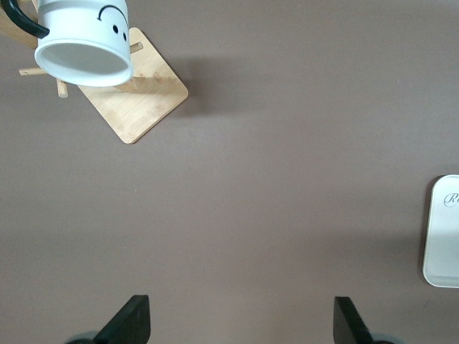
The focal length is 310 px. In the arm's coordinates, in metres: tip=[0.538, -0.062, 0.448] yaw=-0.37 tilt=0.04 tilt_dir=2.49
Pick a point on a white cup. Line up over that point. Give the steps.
White cup: at (82, 31)
Spot straight below the gripper: (264, 208)
Error right in the picture ≈ -0.161 m
Error up in the picture ≈ 0.210 m
Picture right, in the arm's axes = (cos(yaw), sin(yaw)) = (cos(-0.37), sin(-0.37)) = (0.932, -0.362)
Picture up, in the arm's axes = (-sin(yaw), cos(yaw)) = (0.362, 0.932)
Move = error right * picture right + error up * picture up = -0.161 * (0.932, -0.362) + 0.210 * (0.362, 0.932) = (-0.074, 0.254) m
Target = tip + move = (0.538, -0.062) + (-0.074, 0.254) = (0.464, 0.192) m
Length of the move = sqrt((-0.074)^2 + 0.254^2) = 0.265 m
Lined up to begin with (within 0.02 m)? 0.265 >= 0.02, so no
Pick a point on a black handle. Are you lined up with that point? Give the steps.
Black handle: at (17, 15)
Spot straight below the gripper: (264, 208)
Error right in the picture ≈ -0.203 m
Error up in the picture ≈ 0.214 m
Picture right, in the arm's axes = (cos(yaw), sin(yaw)) = (cos(-0.37), sin(-0.37)) = (0.932, -0.362)
Picture up, in the arm's axes = (-sin(yaw), cos(yaw)) = (0.362, 0.932)
Move = error right * picture right + error up * picture up = -0.203 * (0.932, -0.362) + 0.214 * (0.362, 0.932) = (-0.112, 0.273) m
Target = tip + move = (0.538, -0.062) + (-0.112, 0.273) = (0.426, 0.211) m
Length of the move = sqrt((-0.112)^2 + 0.273^2) = 0.295 m
Lined up (within 0.02 m)? 0.295 >= 0.02, so no
